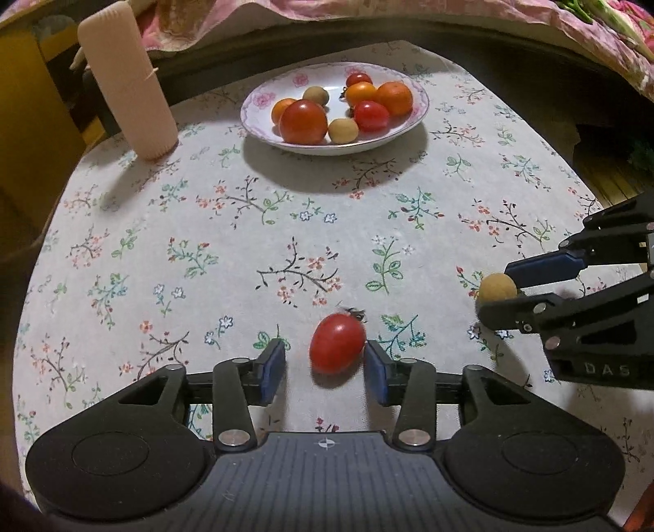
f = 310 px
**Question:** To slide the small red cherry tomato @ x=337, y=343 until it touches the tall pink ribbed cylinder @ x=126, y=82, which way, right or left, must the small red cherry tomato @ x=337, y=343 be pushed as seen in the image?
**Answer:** Left

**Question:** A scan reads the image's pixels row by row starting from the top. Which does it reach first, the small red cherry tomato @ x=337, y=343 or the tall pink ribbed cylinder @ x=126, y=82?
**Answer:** The tall pink ribbed cylinder

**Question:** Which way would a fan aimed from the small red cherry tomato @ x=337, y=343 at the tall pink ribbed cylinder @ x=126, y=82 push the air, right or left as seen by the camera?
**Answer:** Left

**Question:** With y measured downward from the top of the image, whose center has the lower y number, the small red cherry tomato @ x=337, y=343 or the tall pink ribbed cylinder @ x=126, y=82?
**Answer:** The tall pink ribbed cylinder

